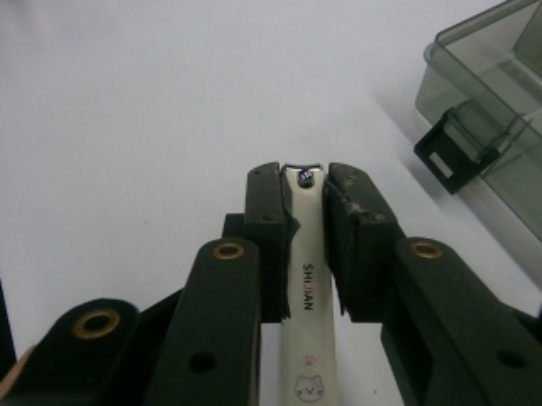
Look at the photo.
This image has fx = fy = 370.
What's nearer the camera in this picture, the point at (439, 230) or the point at (85, 202)? Reply in plain English.

Between the point at (439, 230) and the point at (85, 202), the one closer to the camera is the point at (439, 230).

Which one is closer to the lens, the point at (66, 308) or the white nail clipper at pixel (307, 286), in this image? Reply in plain English.

When the point at (66, 308) and the white nail clipper at pixel (307, 286) are compared by distance to the camera, the closer is the white nail clipper at pixel (307, 286).

Is the point at (339, 181) more than 5 cm from where the picture was taken? Reply YES or NO.

YES

I'm wondering how far the point at (368, 71) is from the white nail clipper at pixel (307, 286). Report lengths in cm. Round it. Reply in plain English.

Going straight from the white nail clipper at pixel (307, 286) to the point at (368, 71) covers 14 cm.

Report the depth value at the point at (368, 71). Report lengths in cm. Round it. Reply in plain English.

Looking through the camera, the point at (368, 71) is about 19 cm away.

